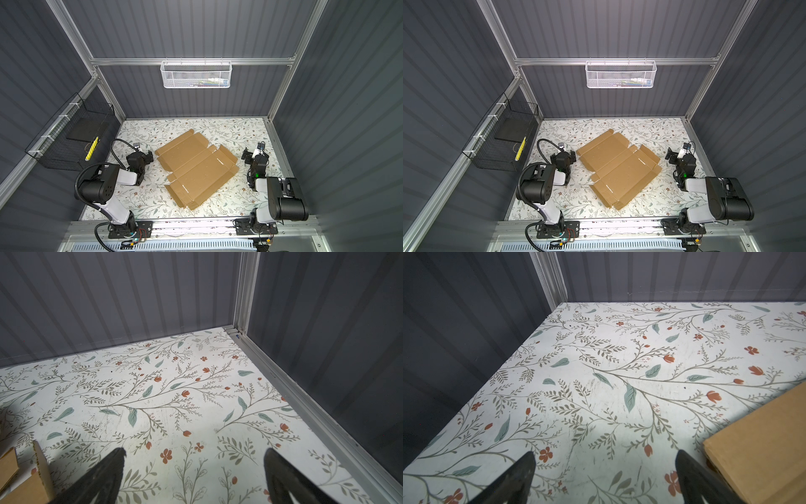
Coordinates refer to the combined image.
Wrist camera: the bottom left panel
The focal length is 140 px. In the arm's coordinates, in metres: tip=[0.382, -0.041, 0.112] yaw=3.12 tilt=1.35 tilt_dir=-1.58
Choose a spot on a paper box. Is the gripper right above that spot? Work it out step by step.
Paper box: at (41, 472)
Spot straight below the gripper: (197, 497)
Gap right in the image ≈ -0.171 m
Gap up in the image ≈ 0.018 m
Image right, in the arm's axes = (cos(yaw), sin(yaw)) = (cos(3.12), sin(3.12)) = (-1.000, 0.022)
Image up, in the arm's axes = (-sin(yaw), cos(yaw)) = (-0.022, -1.000)
Move = gap right * image right + gap up * image up = -0.171 * (-1.000, 0.022) + 0.018 * (-0.022, -1.000) = (0.171, -0.022) m
Goal = tip + move = (0.382, -0.041) + (0.171, -0.022) = (0.553, -0.063) m
Length of the move = sqrt(0.171^2 + (-0.022)^2) = 0.172 m
Lined up (within 0.02 m)? 0.172 >= 0.02, so no
